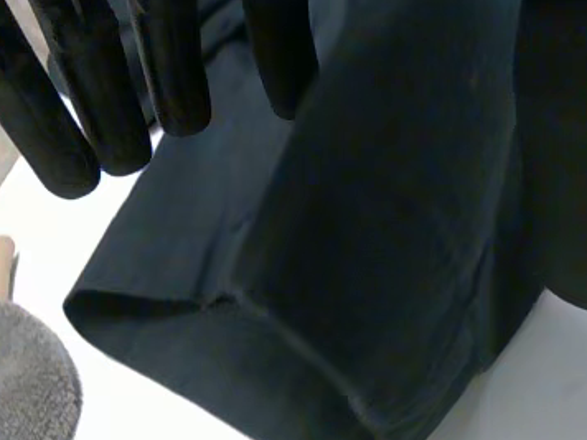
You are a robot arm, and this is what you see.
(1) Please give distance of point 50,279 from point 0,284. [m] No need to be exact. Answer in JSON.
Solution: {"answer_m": 0.05}
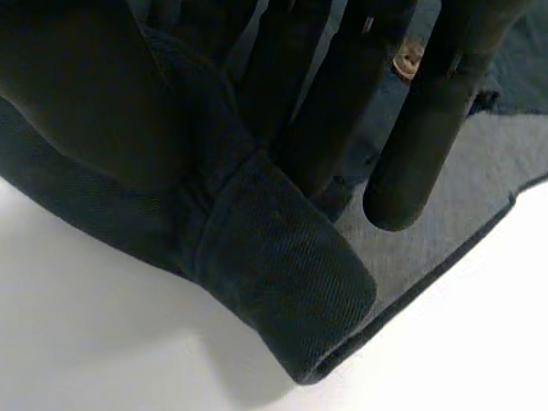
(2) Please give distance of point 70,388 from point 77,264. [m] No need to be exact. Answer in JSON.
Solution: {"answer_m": 0.03}
